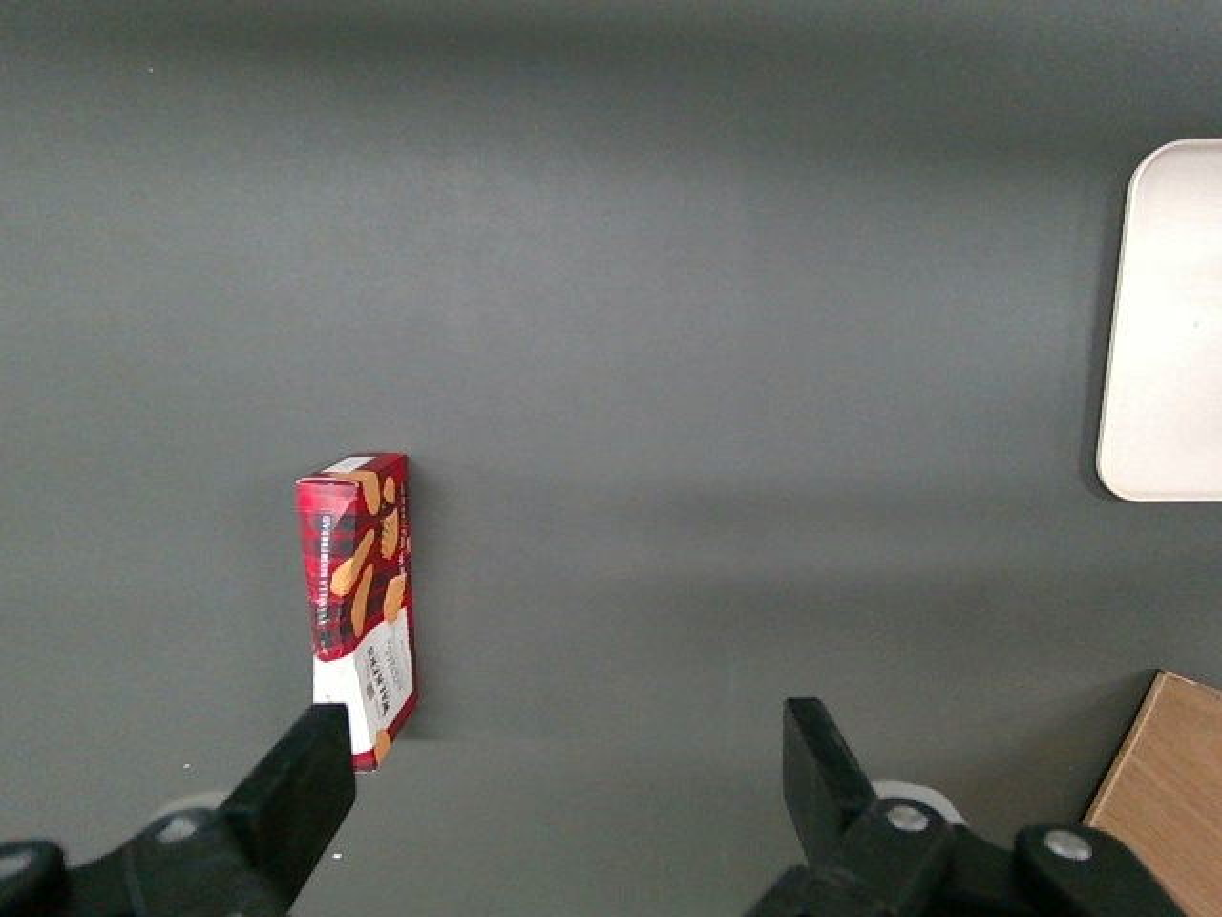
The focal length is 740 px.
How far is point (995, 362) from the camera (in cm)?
53.7
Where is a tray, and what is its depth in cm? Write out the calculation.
Pixel: (1165, 325)
Edges: (1158, 149), (1158, 501)
Size in pixels = 501 − 149 = 352 px
Real size ≈ 25.1 cm
Depth = focal length × real size ÷ size in pixels = 740 × 25.1 ÷ 352 = 52.8 cm
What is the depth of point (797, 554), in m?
0.558
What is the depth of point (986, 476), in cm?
55.1
